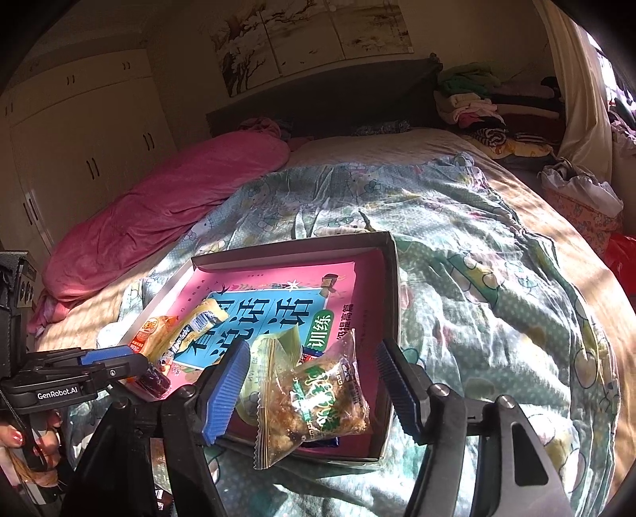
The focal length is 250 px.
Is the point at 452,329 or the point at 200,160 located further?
the point at 200,160

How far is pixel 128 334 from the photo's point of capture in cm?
23.5

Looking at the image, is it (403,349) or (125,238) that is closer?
(403,349)

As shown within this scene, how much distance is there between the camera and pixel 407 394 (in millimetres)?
74

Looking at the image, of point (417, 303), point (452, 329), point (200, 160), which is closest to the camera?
point (452, 329)

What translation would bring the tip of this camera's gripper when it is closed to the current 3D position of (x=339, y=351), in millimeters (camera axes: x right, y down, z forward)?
(12, 2, -4)

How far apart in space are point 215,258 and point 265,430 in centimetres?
29.1

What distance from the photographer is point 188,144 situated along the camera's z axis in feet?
7.366

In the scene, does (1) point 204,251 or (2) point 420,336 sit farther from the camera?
(1) point 204,251

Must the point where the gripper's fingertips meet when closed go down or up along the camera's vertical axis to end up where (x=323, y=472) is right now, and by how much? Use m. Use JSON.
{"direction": "down", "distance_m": 0.078}

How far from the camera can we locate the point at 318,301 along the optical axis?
0.787ft

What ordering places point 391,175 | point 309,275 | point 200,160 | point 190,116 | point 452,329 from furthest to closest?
point 190,116
point 200,160
point 391,175
point 309,275
point 452,329

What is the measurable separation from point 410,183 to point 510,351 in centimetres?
42.9

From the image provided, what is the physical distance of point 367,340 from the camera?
0.186m

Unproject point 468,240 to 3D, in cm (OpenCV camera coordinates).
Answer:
(19.9, -5.0, 27.0)

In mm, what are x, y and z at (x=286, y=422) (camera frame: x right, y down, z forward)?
(-14, 68, 100)

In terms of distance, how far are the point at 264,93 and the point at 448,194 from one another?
2.131 m

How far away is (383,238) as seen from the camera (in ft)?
0.851

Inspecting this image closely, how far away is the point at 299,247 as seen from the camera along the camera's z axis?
0.980ft

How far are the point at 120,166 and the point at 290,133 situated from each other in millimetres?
1768

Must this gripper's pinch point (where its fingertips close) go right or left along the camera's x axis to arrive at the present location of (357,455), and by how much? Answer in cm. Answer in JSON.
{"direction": "right", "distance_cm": 2.2}

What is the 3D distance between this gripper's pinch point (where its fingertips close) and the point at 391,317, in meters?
0.086

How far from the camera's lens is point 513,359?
0.122 metres

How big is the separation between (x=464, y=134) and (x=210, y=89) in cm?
240.9

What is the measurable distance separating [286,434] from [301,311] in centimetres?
14.2

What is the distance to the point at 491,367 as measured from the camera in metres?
0.129

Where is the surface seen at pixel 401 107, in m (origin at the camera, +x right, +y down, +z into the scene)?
(0.647, -1.284, 1.417)
